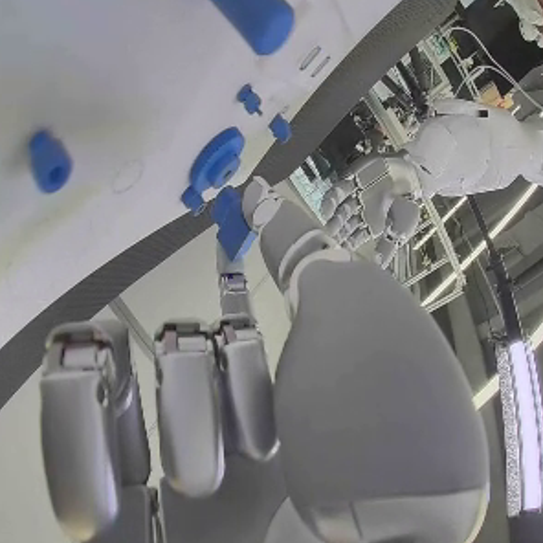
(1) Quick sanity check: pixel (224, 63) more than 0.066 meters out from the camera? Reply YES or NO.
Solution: YES.
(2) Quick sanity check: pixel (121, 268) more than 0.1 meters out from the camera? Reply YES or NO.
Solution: YES.
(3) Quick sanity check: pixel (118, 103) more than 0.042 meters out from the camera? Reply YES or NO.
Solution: YES.
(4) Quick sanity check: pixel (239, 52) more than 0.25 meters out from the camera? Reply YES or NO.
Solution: NO.
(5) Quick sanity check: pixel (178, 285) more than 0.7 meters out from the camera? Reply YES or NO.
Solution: YES.
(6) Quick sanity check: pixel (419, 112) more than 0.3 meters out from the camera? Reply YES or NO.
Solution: YES.
